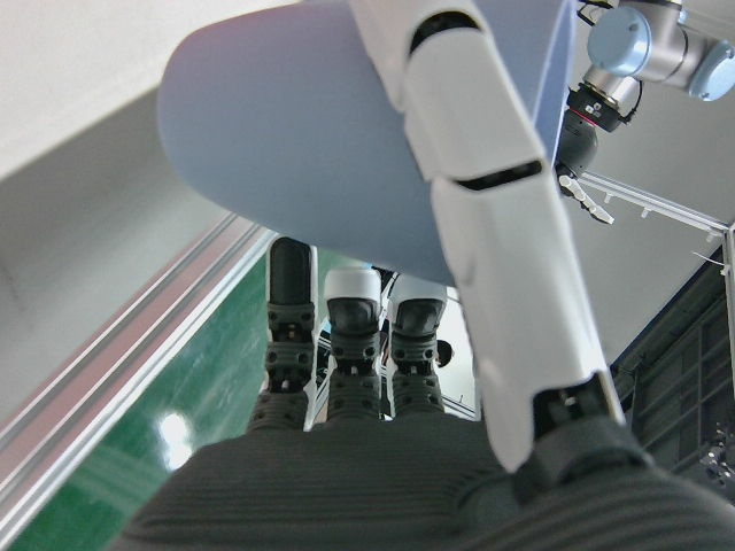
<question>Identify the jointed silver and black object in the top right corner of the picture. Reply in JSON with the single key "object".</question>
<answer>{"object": "robot arm"}</answer>
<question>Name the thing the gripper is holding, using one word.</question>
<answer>Cup</answer>
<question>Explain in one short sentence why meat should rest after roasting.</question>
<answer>Resting lets the juices settle back into the meat so it stays moist when sliced.</answer>
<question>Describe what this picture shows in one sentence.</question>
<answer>A robotic hand with white and black fingers grips a pale blue cup above a shiny green floor, with another robot arm visible at the upper right.</answer>
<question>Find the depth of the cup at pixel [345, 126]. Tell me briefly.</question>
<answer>Around 12.1 cm.</answer>
